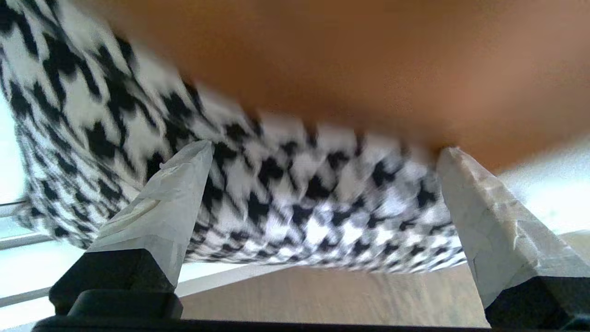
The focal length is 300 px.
The nearer to the camera, of the point at (371, 298) and the point at (467, 292), is the point at (371, 298).
The range from the camera to the point at (438, 288) is 41.4 centimeters.
Looking through the camera, the point at (404, 303) is about 39.0 centimeters away.
A straight line from the point at (442, 289) to the point at (438, 288) would be 0.8 centimeters long.
As the crow flies, the point at (445, 308) to the point at (467, 292) is 4.6 centimeters.
The z-distance from the camera to the point at (442, 289) is 41.6 centimeters.
The distance from the point at (404, 303) to the point at (371, 298) is 5.2 centimeters.
